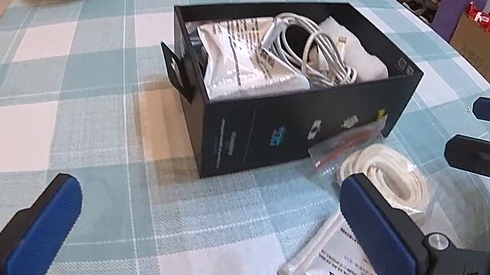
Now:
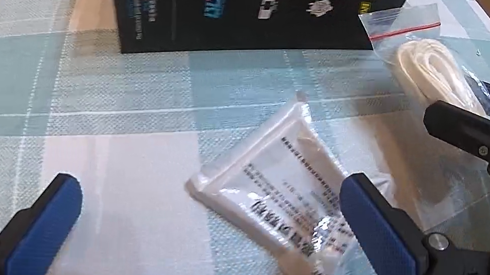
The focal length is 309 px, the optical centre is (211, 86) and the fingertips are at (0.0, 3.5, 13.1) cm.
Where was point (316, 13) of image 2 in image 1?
[348, 126]
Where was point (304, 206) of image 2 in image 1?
[359, 269]
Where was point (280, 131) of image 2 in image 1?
[338, 224]
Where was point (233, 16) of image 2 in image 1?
[289, 141]
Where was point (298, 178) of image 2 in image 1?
[353, 252]
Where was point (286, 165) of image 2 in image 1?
[345, 245]
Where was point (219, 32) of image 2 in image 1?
[277, 153]
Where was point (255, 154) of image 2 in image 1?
[324, 243]
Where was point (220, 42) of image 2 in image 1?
[277, 159]
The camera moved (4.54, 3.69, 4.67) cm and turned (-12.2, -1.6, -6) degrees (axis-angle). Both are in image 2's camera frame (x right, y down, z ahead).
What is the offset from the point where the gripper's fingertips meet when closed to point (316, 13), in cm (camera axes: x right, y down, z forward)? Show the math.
In image 1: (348, 126)
Lens distortion: too large to triangulate
Depth ≈ 16.6 cm
Right of the camera ≈ 6.0 cm
Down from the camera ≈ -4.2 cm
Offset = (right, down, depth) - fingertips = (6.0, -4.2, 16.6) - (0.0, 3.5, 13.1) = (6.0, -7.7, 3.5) cm
Would the fingertips close on that exact spot? no
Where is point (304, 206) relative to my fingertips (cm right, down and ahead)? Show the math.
In image 1: (359, 269)
Lens distortion: too large to triangulate
Depth ≈ 12.5 cm
Right of the camera ≈ 4.1 cm
Down from the camera ≈ 5.3 cm
Offset = (right, down, depth) - fingertips = (4.1, 5.3, 12.5) - (0.0, 3.5, 13.1) = (4.1, 1.8, -0.6) cm
Would the fingertips close on that exact spot? maybe
